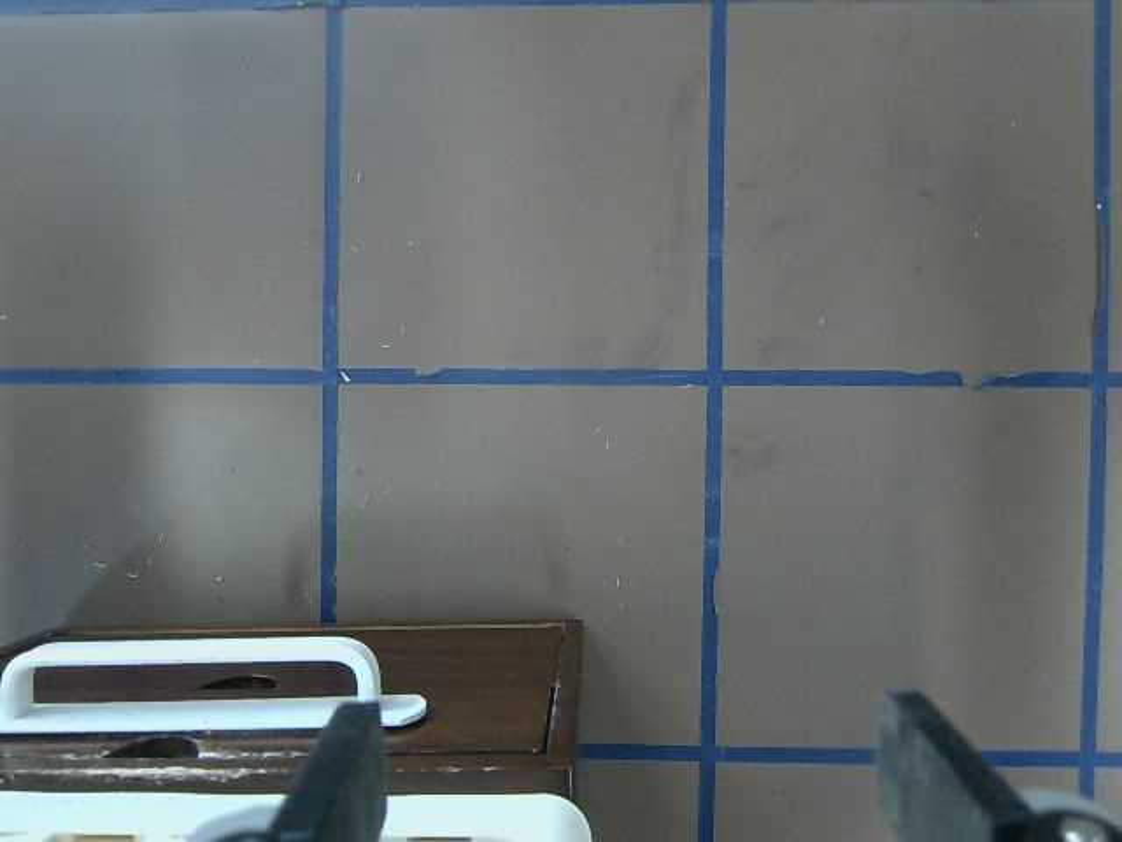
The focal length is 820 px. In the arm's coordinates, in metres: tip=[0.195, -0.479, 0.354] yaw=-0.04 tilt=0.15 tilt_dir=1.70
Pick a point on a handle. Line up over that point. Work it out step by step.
Handle: pixel (228, 714)
Spot straight below the gripper: (604, 539)
Error right in the picture ≈ -0.182 m
Error up in the picture ≈ -0.066 m
Picture right, in the arm's axes = (cos(yaw), sin(yaw)) = (cos(-0.04), sin(-0.04)) = (0.999, -0.040)
Picture up, in the arm's axes = (-sin(yaw), cos(yaw)) = (0.040, 0.999)
Move = error right × picture right + error up × picture up = -0.182 × (0.999, -0.040) + (-0.066) × (0.040, 0.999) = (-0.184, -0.059) m
New position = tip + move = (0.195, -0.479) + (-0.184, -0.059) = (0.011, -0.538) m
Distance to move = √((-0.184)² + (-0.059)²) = 0.193 m
Lined up to begin with (within 0.02 m)? 0.193 ≥ 0.02, so no
